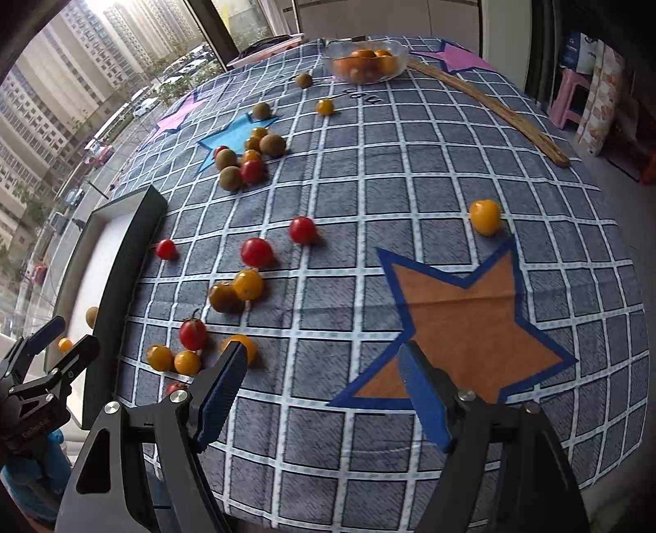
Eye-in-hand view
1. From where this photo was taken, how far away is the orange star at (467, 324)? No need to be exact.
13 cm
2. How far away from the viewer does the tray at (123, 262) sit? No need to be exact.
21 cm
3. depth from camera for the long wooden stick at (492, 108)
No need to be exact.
20 cm
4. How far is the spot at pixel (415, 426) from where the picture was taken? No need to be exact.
12 cm
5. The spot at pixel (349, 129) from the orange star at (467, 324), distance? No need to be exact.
22 cm
